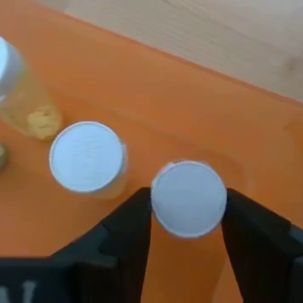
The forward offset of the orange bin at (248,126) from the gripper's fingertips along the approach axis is 6.4 cm.
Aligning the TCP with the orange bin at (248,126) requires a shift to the right.
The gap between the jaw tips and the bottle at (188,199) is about 1.7 cm.
